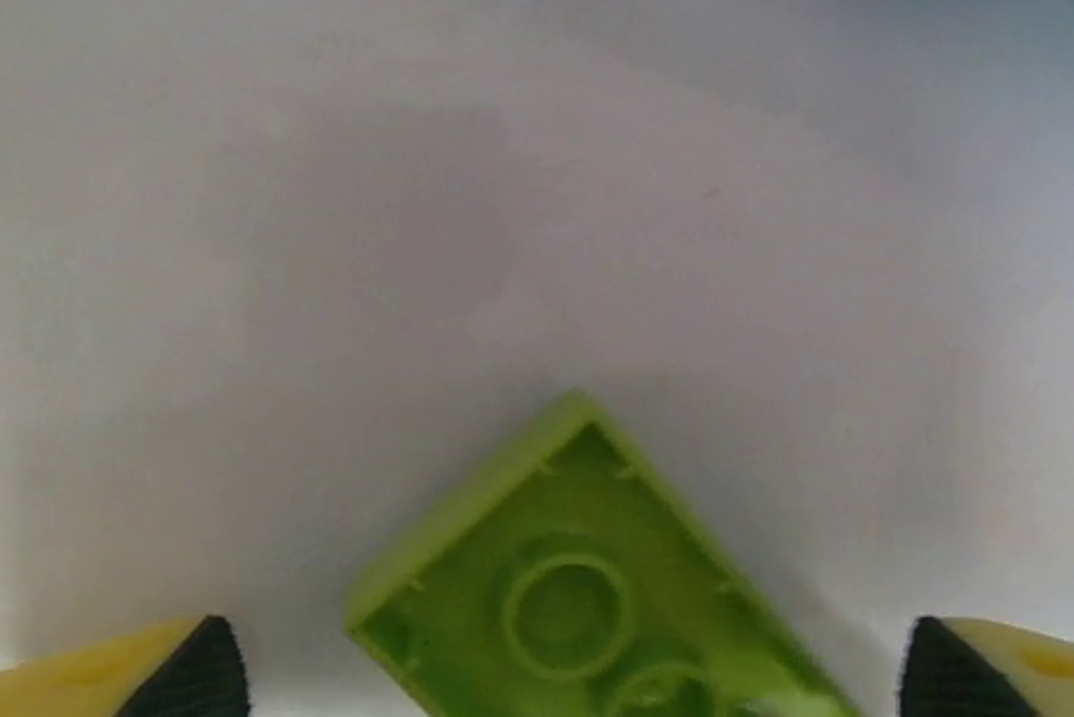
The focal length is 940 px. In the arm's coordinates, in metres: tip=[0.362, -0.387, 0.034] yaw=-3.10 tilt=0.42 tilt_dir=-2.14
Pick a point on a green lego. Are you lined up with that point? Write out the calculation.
Green lego: pixel (565, 620)
Where the gripper would land: (568, 662)
Gap right in the picture ≈ 0.000 m
Gap up in the picture ≈ 0.004 m
Picture right, in the arm's axes = (cos(yaw), sin(yaw)) = (cos(-3.10), sin(-3.10)) = (-0.999, -0.042)
Picture up, in the arm's axes = (-sin(yaw), cos(yaw)) = (0.042, -0.999)
Move = gap right · picture right + gap up · picture up = 0.000 · (-0.999, -0.042) + 0.004 · (0.042, -0.999) = (0.000, -0.004) m
Goal = tip + move = (0.362, -0.387) + (0.000, -0.004) = (0.362, -0.391) m
Distance to move = √(0.000² + (-0.004)²) = 0.004 m
Lined up (within 0.02 m)? 0.004 < 0.02, so yes
